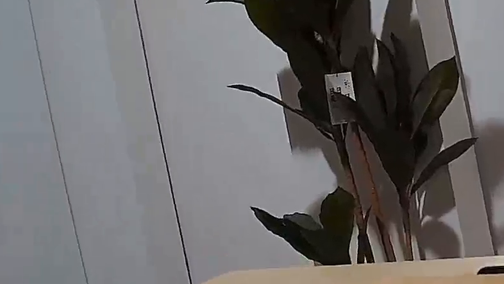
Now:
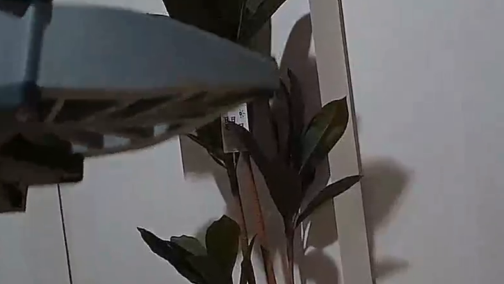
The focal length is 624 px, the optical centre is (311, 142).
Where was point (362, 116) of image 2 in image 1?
[471, 76]
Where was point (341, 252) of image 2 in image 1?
[459, 219]
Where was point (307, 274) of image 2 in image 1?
[425, 245]
